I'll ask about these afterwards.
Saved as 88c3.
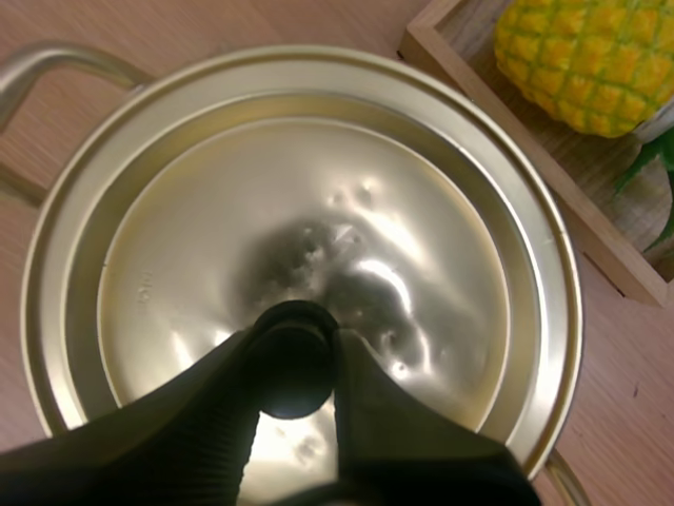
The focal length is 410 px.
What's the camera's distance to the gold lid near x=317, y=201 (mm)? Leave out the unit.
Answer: 145
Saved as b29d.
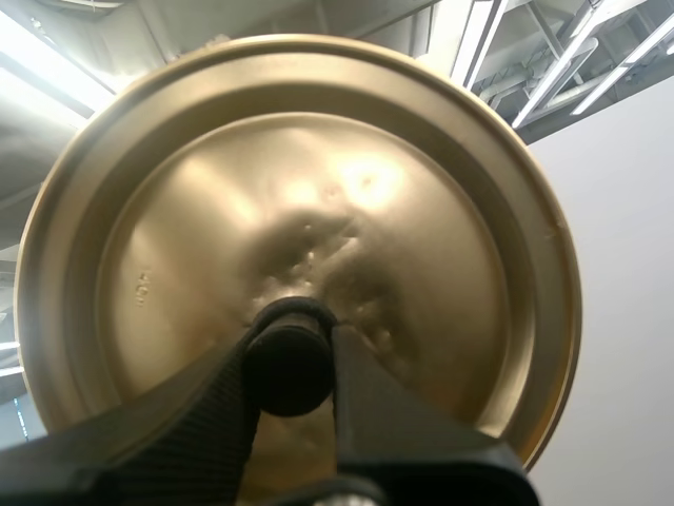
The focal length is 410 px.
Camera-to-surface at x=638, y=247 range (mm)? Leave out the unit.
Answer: 511
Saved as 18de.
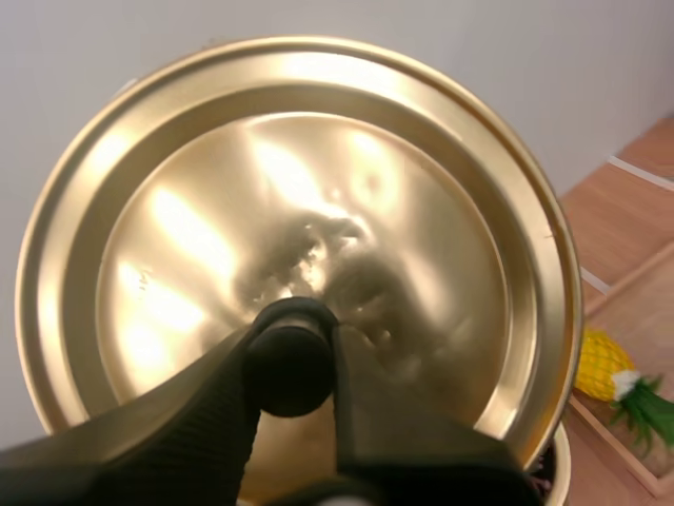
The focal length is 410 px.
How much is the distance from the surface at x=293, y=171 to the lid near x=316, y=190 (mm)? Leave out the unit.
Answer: 11
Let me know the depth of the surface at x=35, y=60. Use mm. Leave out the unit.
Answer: 241
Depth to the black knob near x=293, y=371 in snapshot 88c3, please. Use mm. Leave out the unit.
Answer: 110
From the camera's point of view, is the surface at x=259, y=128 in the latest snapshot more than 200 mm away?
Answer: No.
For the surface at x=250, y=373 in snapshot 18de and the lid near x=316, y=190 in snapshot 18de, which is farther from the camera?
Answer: lid near x=316, y=190 in snapshot 18de
